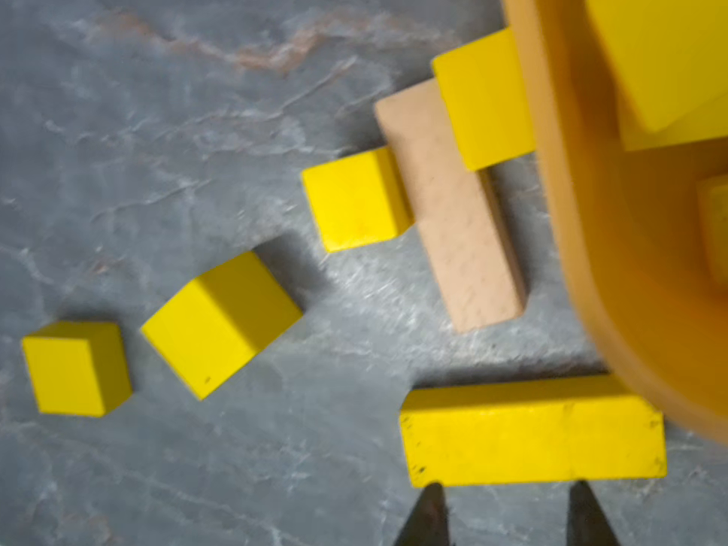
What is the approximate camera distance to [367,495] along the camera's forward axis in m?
0.221

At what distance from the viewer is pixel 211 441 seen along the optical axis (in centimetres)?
24.2

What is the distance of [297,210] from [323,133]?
0.028 m

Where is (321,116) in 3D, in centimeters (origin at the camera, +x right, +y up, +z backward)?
(-1.3, 5.0, -17.9)

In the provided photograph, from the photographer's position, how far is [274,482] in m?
0.236

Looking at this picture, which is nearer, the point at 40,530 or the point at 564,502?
the point at 564,502

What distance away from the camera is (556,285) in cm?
16.6

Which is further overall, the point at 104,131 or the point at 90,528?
the point at 90,528

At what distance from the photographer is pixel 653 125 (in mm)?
87

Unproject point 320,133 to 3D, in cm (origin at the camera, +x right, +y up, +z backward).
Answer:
(-1.3, 4.5, -18.2)

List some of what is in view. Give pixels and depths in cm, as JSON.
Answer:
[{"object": "long yellow block", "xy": [529, 441], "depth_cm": 17.0}]

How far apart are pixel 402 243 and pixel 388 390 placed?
56 millimetres

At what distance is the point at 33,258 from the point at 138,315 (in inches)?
1.88

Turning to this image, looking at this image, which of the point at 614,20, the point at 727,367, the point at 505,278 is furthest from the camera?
the point at 505,278

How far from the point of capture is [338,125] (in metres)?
0.178

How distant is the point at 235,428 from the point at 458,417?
0.101m

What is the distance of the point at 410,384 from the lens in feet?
0.650

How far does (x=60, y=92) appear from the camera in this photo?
0.709ft
